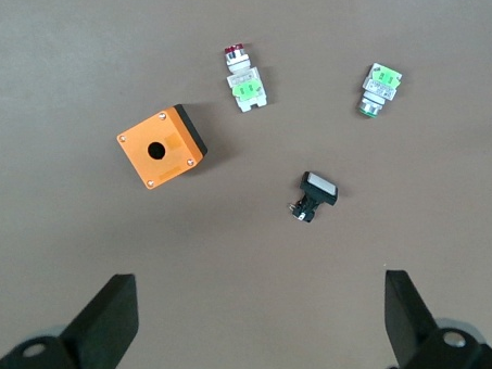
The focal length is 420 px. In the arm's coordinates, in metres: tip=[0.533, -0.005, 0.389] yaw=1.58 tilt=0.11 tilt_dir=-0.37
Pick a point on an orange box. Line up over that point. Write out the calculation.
Orange box: pixel (164, 145)
Spot straight below the gripper: (295, 111)
Gap right in the image ≈ -0.153 m
Gap up in the image ≈ -0.029 m
Image right, in the arm's axes = (cos(yaw), sin(yaw)) = (cos(1.58), sin(1.58)) = (-0.009, 1.000)
Image up, in the arm's axes = (-sin(yaw), cos(yaw)) = (-1.000, -0.009)
Move = gap right × image right + gap up × image up = -0.153 × (-0.009, 1.000) + (-0.029) × (-1.000, -0.009) = (0.030, -0.153) m
New position = tip + move = (0.533, -0.005) + (0.030, -0.153) = (0.563, -0.158) m
Distance to move = √(0.030² + (-0.153)²) = 0.156 m
Lined up to begin with (within 0.02 m)? 0.156 ≥ 0.02, so no
